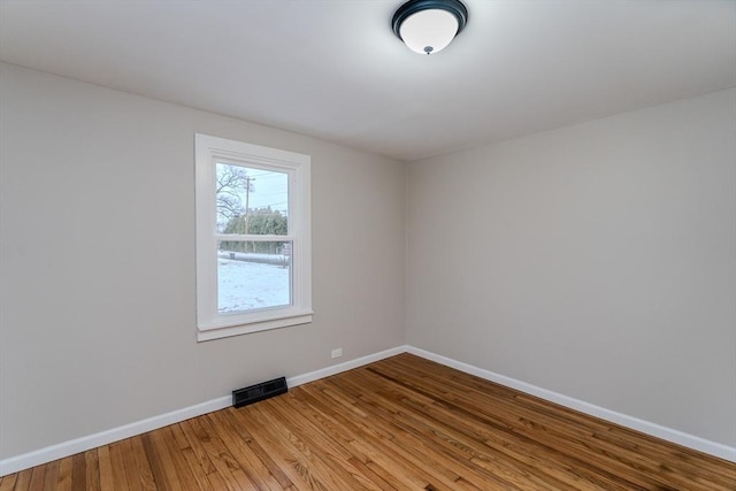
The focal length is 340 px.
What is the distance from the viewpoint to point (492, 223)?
139 inches

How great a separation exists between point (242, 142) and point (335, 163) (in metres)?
1.01

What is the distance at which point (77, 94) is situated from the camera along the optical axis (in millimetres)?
2262

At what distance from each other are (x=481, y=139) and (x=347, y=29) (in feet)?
7.00

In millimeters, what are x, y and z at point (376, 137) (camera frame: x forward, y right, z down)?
(3416, 88, -1097)

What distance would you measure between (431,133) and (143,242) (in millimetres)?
2645

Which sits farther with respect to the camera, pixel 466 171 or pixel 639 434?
pixel 466 171

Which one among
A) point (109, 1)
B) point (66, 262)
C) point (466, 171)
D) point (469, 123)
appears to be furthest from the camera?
point (466, 171)

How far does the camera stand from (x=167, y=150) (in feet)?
8.56

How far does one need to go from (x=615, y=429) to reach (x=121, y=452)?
3600 mm

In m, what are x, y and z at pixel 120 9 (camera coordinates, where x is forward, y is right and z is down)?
(1.57, -1.16, -1.10)

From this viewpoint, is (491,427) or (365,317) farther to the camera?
(365,317)

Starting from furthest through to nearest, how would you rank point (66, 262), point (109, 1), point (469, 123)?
point (469, 123), point (66, 262), point (109, 1)

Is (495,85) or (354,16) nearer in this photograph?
(354,16)

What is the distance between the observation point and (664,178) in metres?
2.51

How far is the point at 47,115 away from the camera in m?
2.17

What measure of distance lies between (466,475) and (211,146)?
3.03m

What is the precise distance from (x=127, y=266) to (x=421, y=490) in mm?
2472

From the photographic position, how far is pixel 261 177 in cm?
319

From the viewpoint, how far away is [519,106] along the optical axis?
2602 millimetres

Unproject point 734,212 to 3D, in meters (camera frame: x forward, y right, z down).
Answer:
(2.24, 2.44, -0.22)

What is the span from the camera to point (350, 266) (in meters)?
3.81

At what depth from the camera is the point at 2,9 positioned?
62.1 inches
